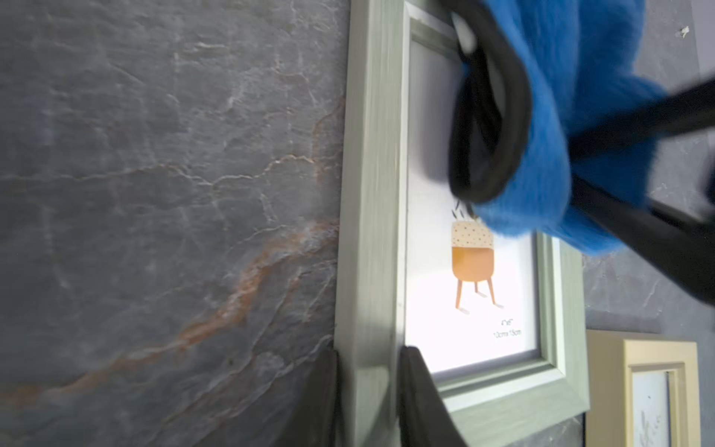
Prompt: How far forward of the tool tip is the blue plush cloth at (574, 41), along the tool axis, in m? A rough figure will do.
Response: 0.04 meters

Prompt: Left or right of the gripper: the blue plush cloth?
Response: Right

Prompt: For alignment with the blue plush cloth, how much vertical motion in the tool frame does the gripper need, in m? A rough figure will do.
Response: 0.10 meters up

